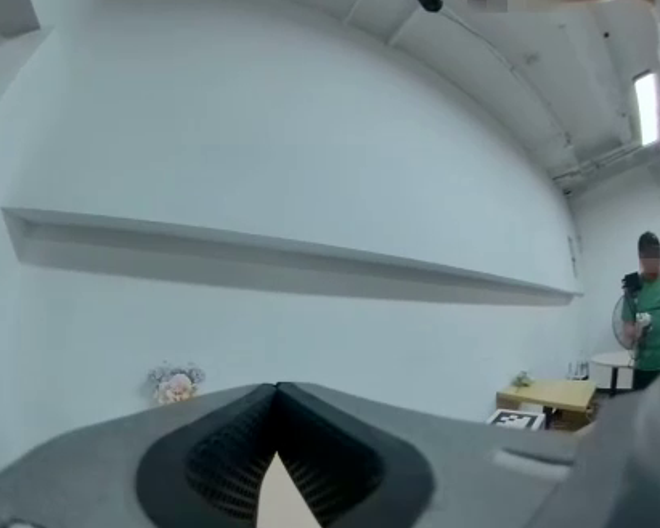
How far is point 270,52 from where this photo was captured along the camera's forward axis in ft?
2.909

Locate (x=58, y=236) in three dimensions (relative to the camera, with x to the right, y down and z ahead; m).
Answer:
(-0.908, -0.104, 0.506)

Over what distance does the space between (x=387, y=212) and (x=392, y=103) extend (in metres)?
0.705

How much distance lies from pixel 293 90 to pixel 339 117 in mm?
229

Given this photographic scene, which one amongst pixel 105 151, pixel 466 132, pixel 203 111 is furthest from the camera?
pixel 466 132

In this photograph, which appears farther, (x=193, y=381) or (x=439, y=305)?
(x=439, y=305)

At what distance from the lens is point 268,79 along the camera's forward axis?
846 mm

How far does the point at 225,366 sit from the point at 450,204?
126.4 cm

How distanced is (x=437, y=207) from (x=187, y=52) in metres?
1.306

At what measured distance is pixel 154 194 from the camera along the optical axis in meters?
0.568

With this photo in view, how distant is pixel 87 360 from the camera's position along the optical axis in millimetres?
499

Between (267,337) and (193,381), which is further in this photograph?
(267,337)

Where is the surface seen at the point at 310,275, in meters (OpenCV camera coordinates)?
(-0.073, 0.043, 0.931)

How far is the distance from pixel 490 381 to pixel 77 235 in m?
2.268

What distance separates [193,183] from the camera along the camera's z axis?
63.0 cm

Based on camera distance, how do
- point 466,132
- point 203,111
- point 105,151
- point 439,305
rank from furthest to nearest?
point 466,132 > point 439,305 > point 203,111 > point 105,151

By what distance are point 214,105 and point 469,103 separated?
6.868 ft

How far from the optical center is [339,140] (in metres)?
0.940

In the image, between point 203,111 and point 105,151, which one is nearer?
point 105,151

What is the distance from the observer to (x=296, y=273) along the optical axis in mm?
904

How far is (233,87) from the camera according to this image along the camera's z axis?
761mm

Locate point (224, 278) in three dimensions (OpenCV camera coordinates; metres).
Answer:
(-0.360, 0.049, 0.772)

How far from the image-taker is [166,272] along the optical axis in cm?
68.0
